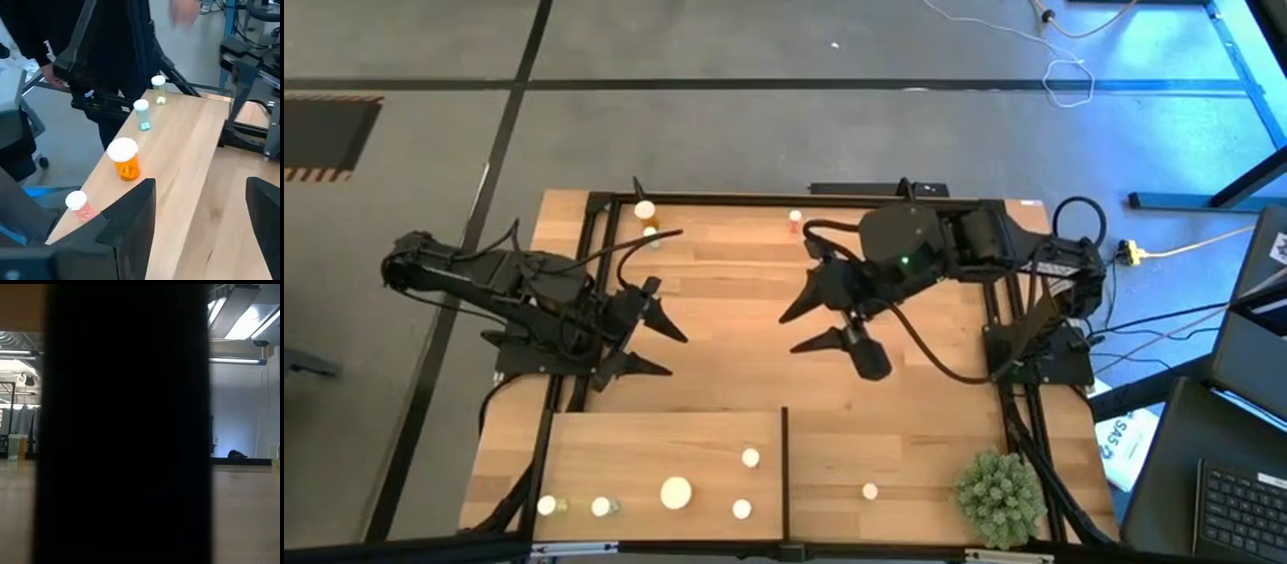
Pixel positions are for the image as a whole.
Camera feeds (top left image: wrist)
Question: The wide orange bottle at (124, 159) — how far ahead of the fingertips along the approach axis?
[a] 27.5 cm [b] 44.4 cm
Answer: a

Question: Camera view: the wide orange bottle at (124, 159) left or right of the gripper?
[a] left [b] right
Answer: a

